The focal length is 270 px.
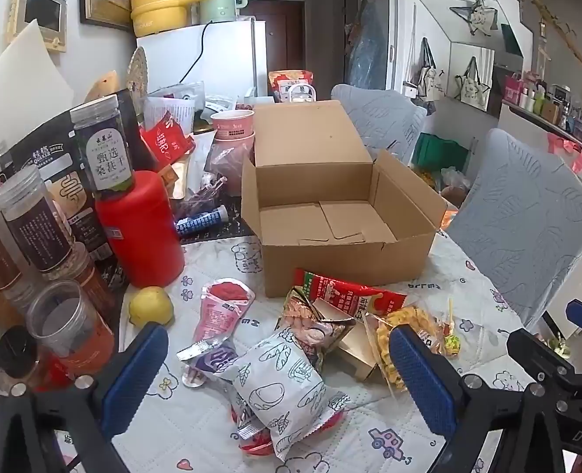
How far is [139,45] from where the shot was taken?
2.327 ft

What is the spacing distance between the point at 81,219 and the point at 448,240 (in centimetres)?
63.0

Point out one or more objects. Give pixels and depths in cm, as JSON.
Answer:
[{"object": "white printed snack packet", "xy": [281, 392], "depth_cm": 17.8}, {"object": "empty cardboard box", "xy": [333, 229], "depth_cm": 46.0}]

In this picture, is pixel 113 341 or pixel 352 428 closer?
pixel 352 428

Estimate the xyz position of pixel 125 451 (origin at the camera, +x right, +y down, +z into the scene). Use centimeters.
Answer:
(-16.5, 21.7, 16.6)

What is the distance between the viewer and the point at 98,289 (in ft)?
0.88

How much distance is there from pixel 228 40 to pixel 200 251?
0.87 meters

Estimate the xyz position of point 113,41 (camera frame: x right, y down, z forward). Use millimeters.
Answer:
(-627, -726, 622)

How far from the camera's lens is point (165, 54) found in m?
0.77

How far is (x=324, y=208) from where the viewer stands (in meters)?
0.51

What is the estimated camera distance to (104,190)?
0.815ft

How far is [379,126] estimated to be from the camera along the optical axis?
29.87 inches

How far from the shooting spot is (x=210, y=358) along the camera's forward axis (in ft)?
0.77

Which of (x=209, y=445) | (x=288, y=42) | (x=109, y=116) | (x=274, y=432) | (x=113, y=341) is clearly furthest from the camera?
(x=288, y=42)

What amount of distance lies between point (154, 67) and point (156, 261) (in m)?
0.89

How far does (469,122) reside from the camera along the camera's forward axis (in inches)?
68.52

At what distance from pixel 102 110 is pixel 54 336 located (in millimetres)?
230

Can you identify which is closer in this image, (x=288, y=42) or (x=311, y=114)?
(x=311, y=114)
